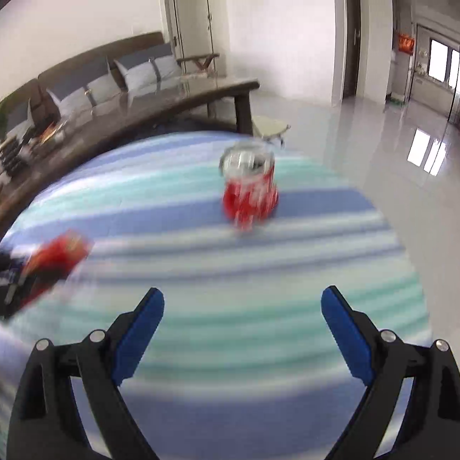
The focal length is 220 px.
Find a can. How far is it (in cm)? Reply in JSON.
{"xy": [250, 188], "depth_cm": 19.2}
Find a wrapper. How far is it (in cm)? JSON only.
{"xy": [59, 257], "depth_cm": 14.4}
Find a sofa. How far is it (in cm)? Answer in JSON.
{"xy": [107, 78], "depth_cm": 122.6}
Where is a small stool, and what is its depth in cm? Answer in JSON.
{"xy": [271, 127], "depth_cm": 94.4}
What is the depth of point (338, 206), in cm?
22.7
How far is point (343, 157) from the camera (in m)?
1.209
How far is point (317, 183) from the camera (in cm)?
25.8
